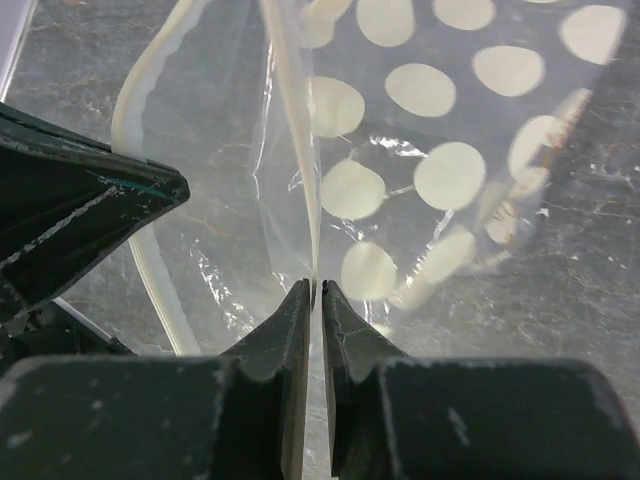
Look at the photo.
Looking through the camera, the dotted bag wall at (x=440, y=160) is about 0.35 m away.
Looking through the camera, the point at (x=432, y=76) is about 0.35 m away.
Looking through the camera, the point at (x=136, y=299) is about 0.45 m away.
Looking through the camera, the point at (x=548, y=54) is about 0.32 m away.
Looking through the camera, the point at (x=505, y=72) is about 0.33 m away.
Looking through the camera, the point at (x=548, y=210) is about 0.33 m away.
